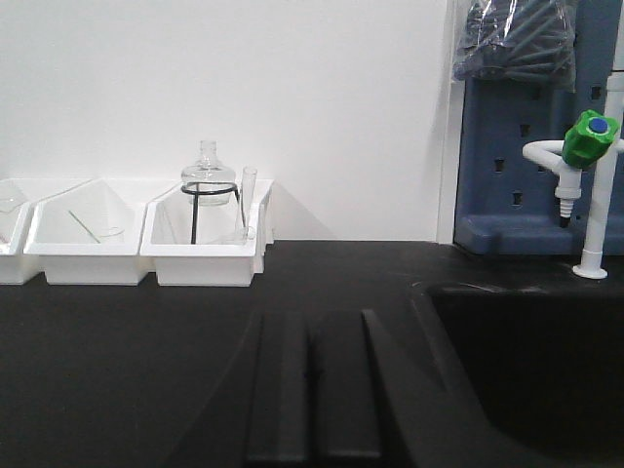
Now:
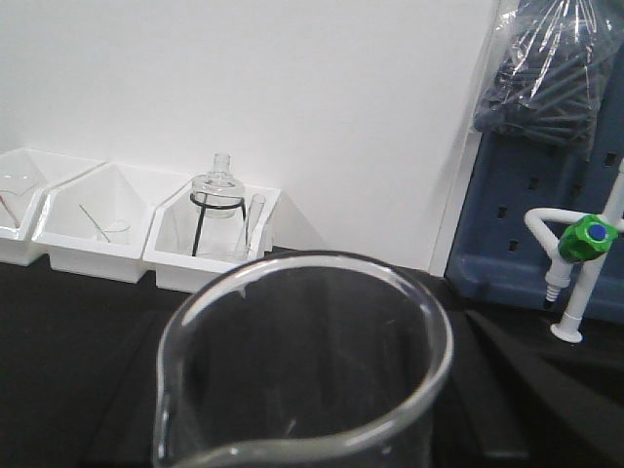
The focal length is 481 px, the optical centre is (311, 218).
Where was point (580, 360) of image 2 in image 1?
[609, 291]
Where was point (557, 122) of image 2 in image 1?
[535, 58]
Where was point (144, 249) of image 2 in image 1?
[140, 244]
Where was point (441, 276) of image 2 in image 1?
[450, 243]
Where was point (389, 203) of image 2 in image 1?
[384, 176]
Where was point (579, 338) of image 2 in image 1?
[604, 274]
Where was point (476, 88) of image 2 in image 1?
[450, 46]
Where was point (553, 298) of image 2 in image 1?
[568, 214]
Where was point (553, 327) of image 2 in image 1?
[575, 268]
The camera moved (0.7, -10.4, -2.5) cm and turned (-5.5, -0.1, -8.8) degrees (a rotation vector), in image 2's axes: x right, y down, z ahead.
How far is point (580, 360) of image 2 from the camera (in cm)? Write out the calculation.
Same point in image 1: (609, 291)
Lens distortion: small
Without the rotation = (609, 291) rotated by (5.5, 0.1, 8.8) degrees = (595, 289)
Disparity in y = 289 - 360 = -71 px
Pixels from centre = 289 - 218 = 71 px
Depth = (focal length · move down - pixels from centre · move ahead) / disparity = (481 · (-10.4) - 71 · (-2.5)) / (-71) = (-5002.4 - (-177.5)) / (-71) = -4824.9 / (-71) = 68.0 cm
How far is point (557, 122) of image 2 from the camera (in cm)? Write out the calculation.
Same point in image 1: (535, 58)
Lens distortion: small
Without the rotation = (535, 58) rotated by (5.5, 0.1, 8.8) degrees = (570, 43)
Disparity in y = 43 - 122 = -79 px
Pixels from centre = 43 - 218 = -175 px
Depth = (focal length · move down - pixels from centre · move ahead) / disparity = (481 · (-10.4) - (-175) · (-2.5)) / (-79) = (-5002.4 - 437.5) / (-79) = -5439.9 / (-79) = 68.9 cm
